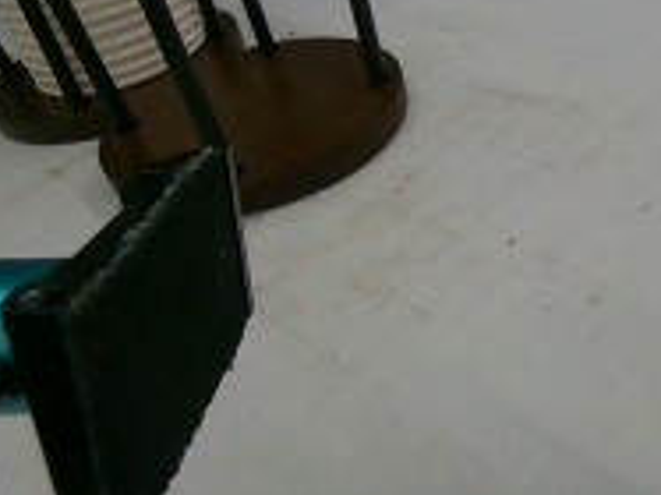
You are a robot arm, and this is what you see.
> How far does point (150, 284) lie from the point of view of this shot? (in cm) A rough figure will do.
8cm
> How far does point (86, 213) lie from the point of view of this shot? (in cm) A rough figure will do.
27cm
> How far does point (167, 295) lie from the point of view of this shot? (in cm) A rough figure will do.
9cm
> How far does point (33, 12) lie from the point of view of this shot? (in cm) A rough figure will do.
29cm
